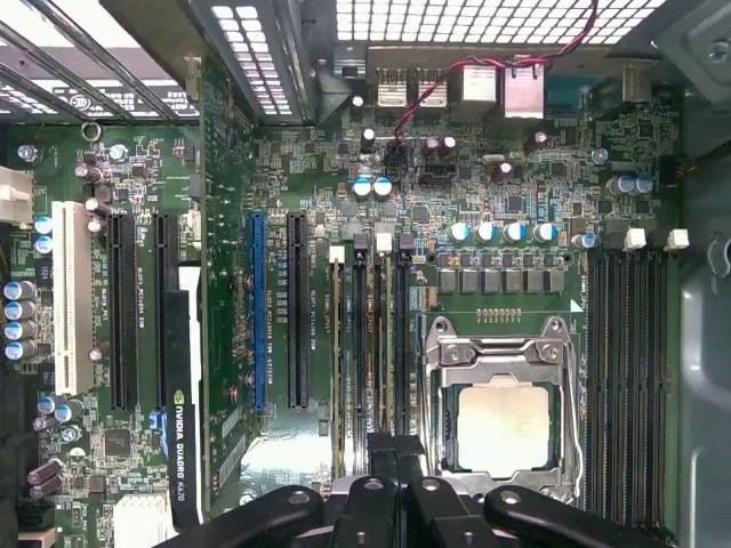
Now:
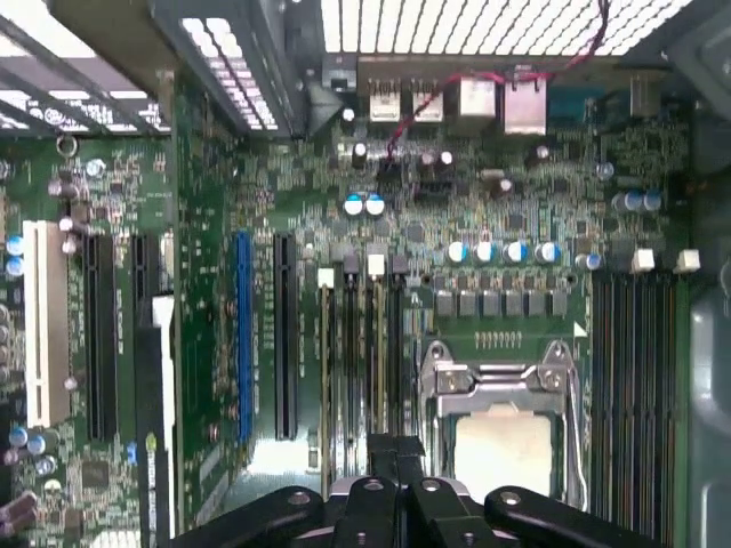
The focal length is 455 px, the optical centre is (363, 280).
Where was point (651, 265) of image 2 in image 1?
[643, 243]
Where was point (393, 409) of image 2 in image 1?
[399, 380]
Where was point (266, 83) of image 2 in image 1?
[285, 69]
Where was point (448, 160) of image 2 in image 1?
[451, 144]
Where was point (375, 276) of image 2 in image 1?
[383, 253]
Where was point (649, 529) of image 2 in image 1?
[641, 492]
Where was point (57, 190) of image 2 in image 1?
[83, 172]
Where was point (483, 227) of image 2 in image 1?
[485, 209]
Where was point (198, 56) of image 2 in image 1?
[224, 42]
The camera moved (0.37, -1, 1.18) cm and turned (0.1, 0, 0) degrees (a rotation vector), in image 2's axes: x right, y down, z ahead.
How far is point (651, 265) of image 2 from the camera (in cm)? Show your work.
In image 1: (643, 243)
Lens distortion: small
Without the rotation = (643, 243) rotated by (-0.1, 0, 0) degrees = (643, 244)
Shift in y = 244 - 265 = -21 px
Pixels from centre = 244 - 280 = -36 px
Depth = (focal length × move down - pixels from centre × move ahead) / shift = (455 × (-1) - (-36) × 1.18) / (-21) = (-455 - (-42.48)) / (-21) = -412.52 / (-21) = 19.6 cm
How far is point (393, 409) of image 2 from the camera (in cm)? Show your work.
In image 1: (399, 380)
Lens distortion: small
Without the rotation = (399, 380) rotated by (-0.1, 0, 0) degrees = (399, 381)
Shift in y = 381 - 409 = -28 px
Pixels from centre = 381 - 280 = 101 px
Depth = (focal length × move down - pixels from centre × move ahead) / shift = (455 × (-1) - 101 × 1.18) / (-28) = (-455 - 119.18) / (-28) = -574.18 / (-28) = 20.5 cm
